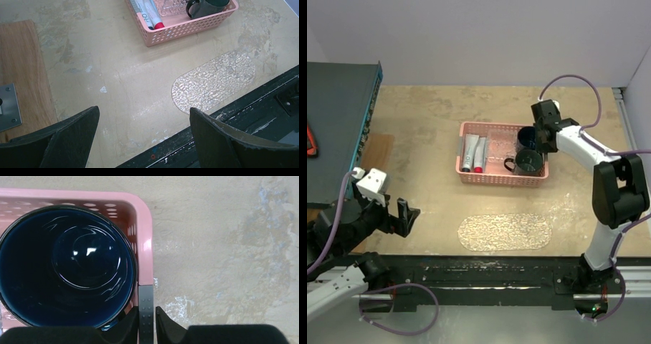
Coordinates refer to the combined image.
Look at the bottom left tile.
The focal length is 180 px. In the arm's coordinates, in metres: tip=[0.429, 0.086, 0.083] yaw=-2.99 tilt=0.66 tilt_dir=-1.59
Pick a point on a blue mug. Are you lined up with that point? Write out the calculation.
Blue mug: at (62, 267)
Spot straight below the gripper: (147, 308)
Offset right in the image ~ -0.081 m
Offset up in the image ~ 0.031 m
Image right, in the arm's axes = (cos(yaw), sin(yaw)) = (cos(-2.99), sin(-2.99)) = (-0.989, -0.151)
Image up, in the arm's axes = (-sin(yaw), cos(yaw)) = (0.151, -0.989)
Move = offset right * image right + offset up * image up = -0.081 * (-0.989, -0.151) + 0.031 * (0.151, -0.989) = (0.085, -0.018) m
Target = tip + move = (0.429, 0.086) + (0.085, -0.018) = (0.514, 0.068) m
Length of the move = sqrt(0.085**2 + (-0.018)**2) = 0.087 m
Lined up (within 0.02 m)? 0.087 >= 0.02, so no
